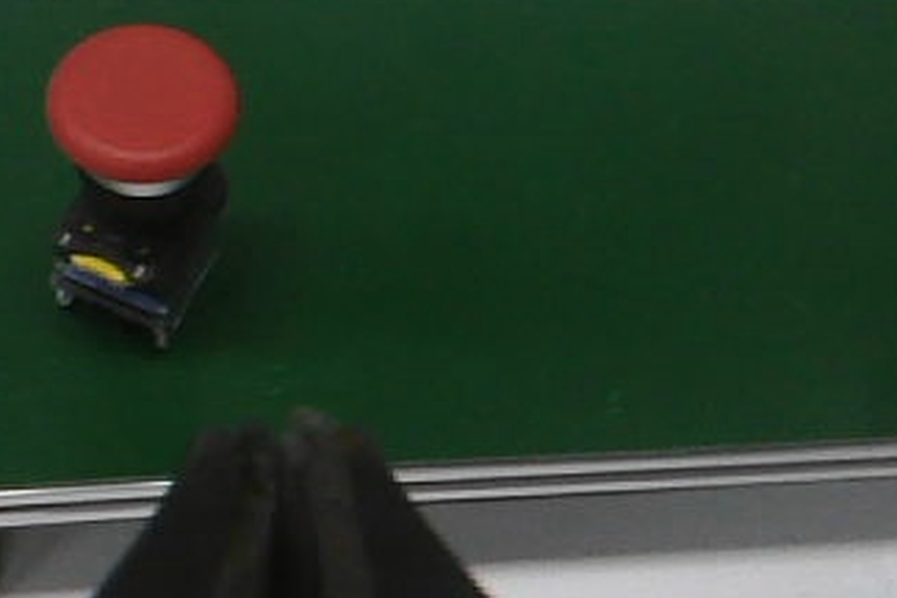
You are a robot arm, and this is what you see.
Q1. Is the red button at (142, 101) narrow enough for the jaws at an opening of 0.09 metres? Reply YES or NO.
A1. YES.

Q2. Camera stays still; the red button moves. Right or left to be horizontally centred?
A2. Right.

